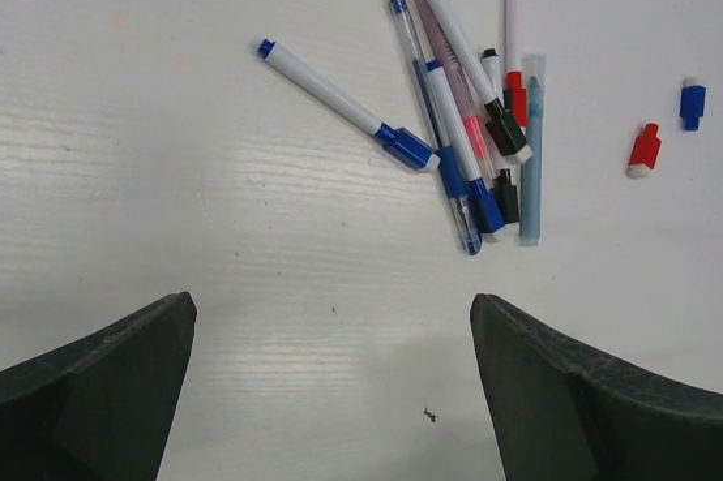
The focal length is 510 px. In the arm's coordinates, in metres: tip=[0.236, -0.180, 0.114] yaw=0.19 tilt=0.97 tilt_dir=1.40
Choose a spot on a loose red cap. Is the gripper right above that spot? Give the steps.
Loose red cap: at (642, 150)
Spot straight below the gripper: (239, 280)
Gap right in the image: about 0.287 m
Gap up in the image: about 0.082 m
Image right, in the arm's axes = (cos(yaw), sin(yaw)) = (cos(0.19), sin(0.19)) = (0.982, 0.189)
Image up, in the arm's axes = (-sin(yaw), cos(yaw)) = (-0.189, 0.982)
Move = gap right * image right + gap up * image up = 0.287 * (0.982, 0.189) + 0.082 * (-0.189, 0.982) = (0.266, 0.135) m
New position = tip + move = (0.236, -0.180) + (0.266, 0.135) = (0.502, -0.045) m
Length of the move = sqrt(0.266^2 + 0.135^2) = 0.298 m
Lined up (within 0.02 m)? 0.298 >= 0.02, so no
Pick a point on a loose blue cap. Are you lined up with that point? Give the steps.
Loose blue cap: at (694, 102)
Spot straight below the gripper: (239, 280)
Gap right in the image: about 0.344 m
Gap up in the image: about 0.123 m
Image right, in the arm's axes = (cos(yaw), sin(yaw)) = (cos(0.19), sin(0.19)) = (0.982, 0.189)
Image up, in the arm's axes = (-sin(yaw), cos(yaw)) = (-0.189, 0.982)
Move = gap right * image right + gap up * image up = 0.344 * (0.982, 0.189) + 0.123 * (-0.189, 0.982) = (0.315, 0.186) m
New position = tip + move = (0.236, -0.180) + (0.315, 0.186) = (0.551, 0.006) m
Length of the move = sqrt(0.315^2 + 0.186^2) = 0.366 m
Lined up (within 0.02 m)? 0.366 >= 0.02, so no
